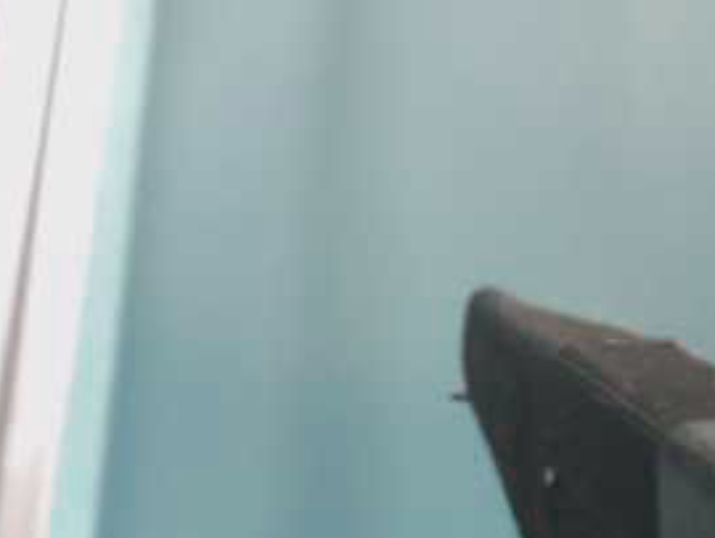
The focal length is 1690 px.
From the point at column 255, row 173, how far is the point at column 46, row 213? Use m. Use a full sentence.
The real-world distance between the point at column 255, row 173 and the point at column 46, row 213 is approximately 0.07 m.
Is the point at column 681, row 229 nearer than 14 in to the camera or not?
No
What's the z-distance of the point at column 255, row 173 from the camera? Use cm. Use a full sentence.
From the viewpoint of this photo, the point at column 255, row 173 is 46 cm away.
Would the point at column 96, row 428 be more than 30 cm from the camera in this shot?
Yes
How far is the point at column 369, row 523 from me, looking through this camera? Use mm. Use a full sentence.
The point at column 369, row 523 is at a depth of 429 mm.
